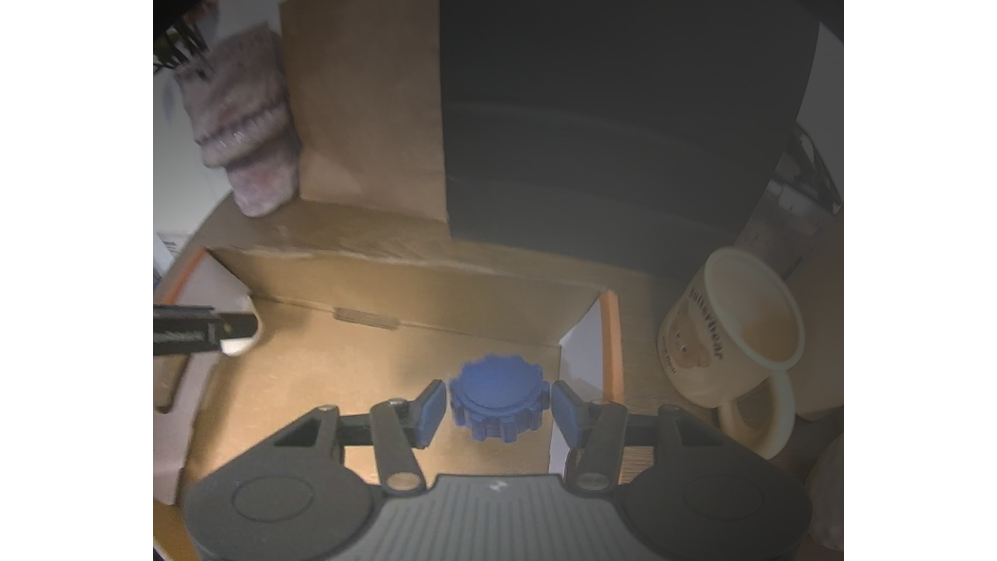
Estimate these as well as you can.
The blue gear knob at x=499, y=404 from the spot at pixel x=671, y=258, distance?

Around 21.0 centimetres.

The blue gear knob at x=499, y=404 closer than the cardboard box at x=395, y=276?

Yes

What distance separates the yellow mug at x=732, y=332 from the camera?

Looks like 14.7 centimetres.

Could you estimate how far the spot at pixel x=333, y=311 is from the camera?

It's roughly 23.3 centimetres from the lens.

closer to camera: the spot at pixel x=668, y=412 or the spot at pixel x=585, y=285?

It looks like the spot at pixel x=668, y=412 is nearer.

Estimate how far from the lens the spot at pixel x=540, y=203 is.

Roughly 24.3 centimetres.

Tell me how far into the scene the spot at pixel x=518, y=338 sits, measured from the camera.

Around 22.2 centimetres.

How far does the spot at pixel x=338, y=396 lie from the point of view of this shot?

Approximately 19.6 centimetres.

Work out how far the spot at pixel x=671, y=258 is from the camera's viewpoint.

Looks like 25.0 centimetres.

